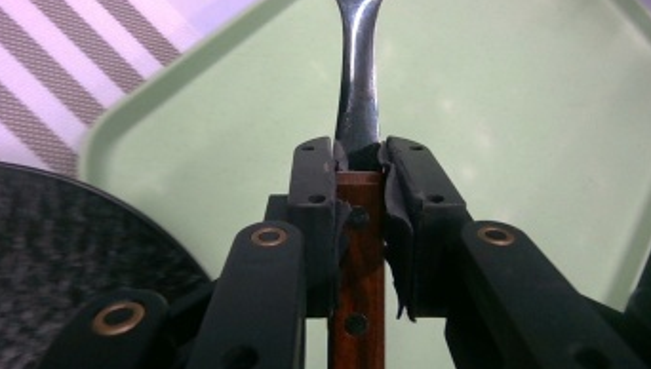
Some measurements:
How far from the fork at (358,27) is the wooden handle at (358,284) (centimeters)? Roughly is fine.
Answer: 7 cm.
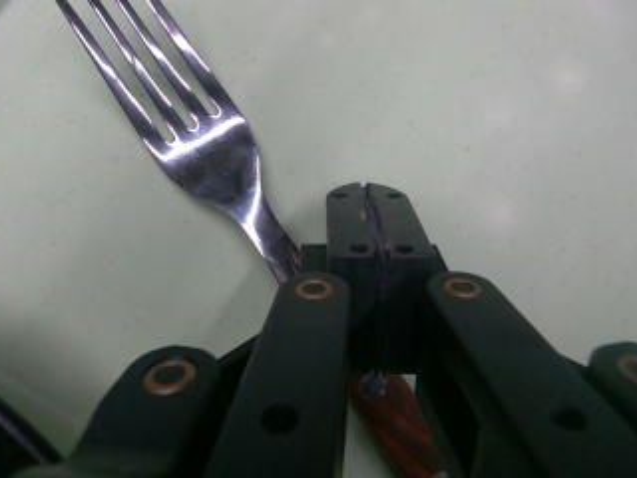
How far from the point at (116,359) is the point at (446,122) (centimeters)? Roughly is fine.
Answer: 10 cm.
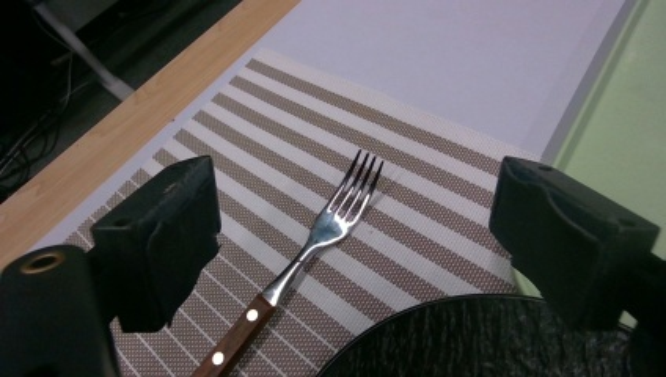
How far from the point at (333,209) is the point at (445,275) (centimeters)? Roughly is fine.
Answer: 8 cm.
